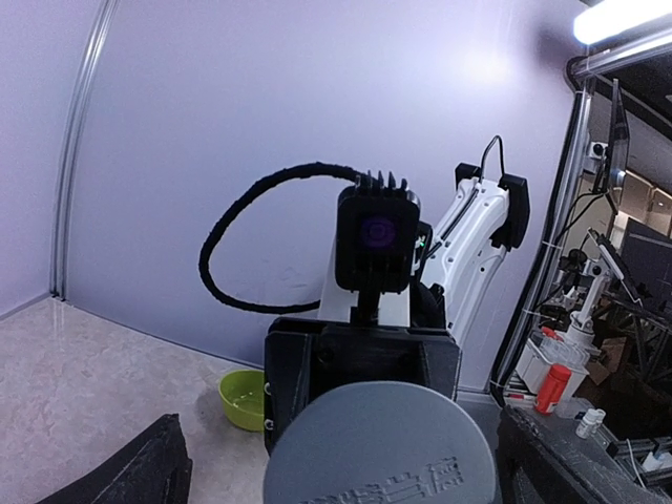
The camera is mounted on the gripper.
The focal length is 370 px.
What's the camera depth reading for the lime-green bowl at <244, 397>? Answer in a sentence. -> The lime-green bowl at <244, 397> sits about 20.9 in away.
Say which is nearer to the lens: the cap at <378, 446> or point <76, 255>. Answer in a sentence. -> The cap at <378, 446> is the nearer one.
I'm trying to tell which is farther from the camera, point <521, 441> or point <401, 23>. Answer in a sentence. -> Point <401, 23>, it's more distant.
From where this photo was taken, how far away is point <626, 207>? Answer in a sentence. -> That's 137.3 in.
